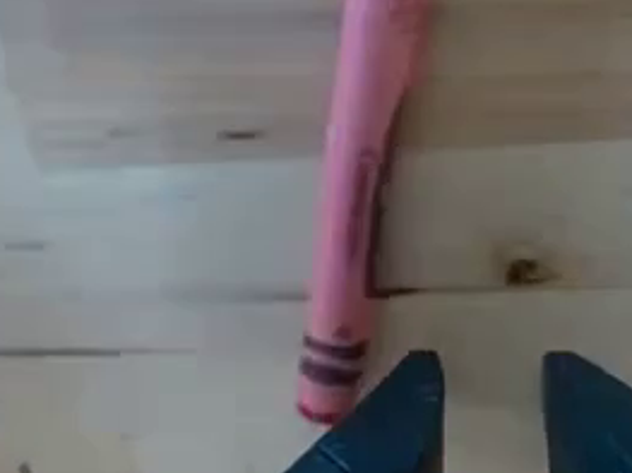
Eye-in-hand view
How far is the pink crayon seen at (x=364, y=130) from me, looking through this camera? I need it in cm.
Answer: 9.5
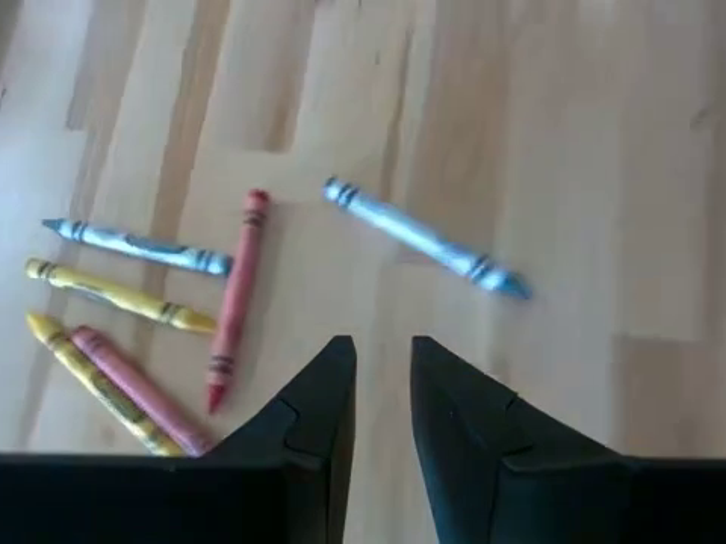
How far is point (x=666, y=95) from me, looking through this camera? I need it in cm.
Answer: 20.6
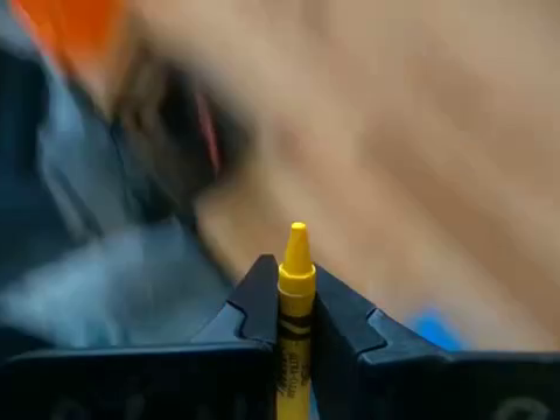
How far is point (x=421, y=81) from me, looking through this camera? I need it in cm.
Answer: 26.0
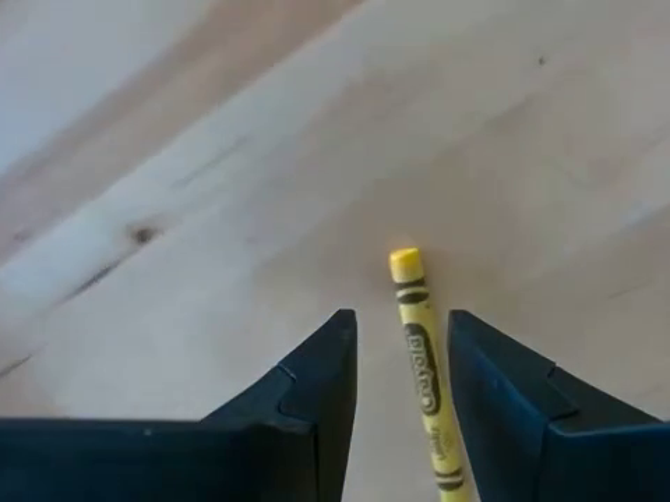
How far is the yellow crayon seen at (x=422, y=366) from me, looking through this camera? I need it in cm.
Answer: 13.0
